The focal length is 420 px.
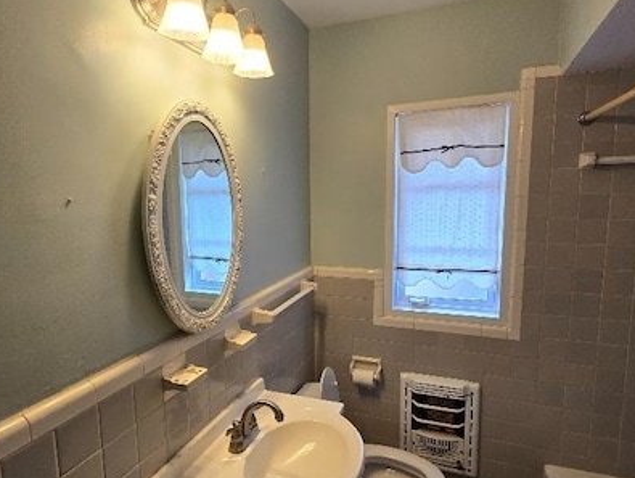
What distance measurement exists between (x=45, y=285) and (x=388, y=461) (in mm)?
1764

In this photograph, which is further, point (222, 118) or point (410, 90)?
point (410, 90)

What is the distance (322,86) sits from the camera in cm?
216

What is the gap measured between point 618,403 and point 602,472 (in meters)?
0.33

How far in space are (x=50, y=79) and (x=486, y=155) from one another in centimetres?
176

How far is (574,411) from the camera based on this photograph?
6.45ft

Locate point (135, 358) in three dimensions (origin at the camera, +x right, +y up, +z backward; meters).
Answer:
(-0.46, -0.30, -1.01)

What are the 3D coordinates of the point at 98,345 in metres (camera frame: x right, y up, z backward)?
(-0.51, -0.25, -0.92)

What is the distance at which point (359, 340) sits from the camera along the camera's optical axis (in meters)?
2.23

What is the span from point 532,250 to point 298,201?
1089 millimetres

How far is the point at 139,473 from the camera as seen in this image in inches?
40.3

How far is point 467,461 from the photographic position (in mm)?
2103

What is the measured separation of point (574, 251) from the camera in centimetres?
190

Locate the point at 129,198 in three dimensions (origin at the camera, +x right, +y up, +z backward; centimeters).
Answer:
(-47, 10, -101)

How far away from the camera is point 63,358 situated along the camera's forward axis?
2.74ft

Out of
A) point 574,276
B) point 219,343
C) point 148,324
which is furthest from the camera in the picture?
point 574,276

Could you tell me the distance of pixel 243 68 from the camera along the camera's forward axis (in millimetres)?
1314

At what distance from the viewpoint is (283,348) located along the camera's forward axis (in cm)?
190

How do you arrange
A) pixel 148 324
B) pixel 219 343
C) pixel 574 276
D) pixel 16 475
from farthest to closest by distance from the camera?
pixel 574 276
pixel 219 343
pixel 148 324
pixel 16 475

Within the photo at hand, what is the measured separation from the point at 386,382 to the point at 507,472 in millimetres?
689

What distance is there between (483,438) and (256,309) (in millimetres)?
1367

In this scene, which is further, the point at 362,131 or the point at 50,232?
the point at 362,131

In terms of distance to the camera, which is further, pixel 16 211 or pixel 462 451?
pixel 462 451
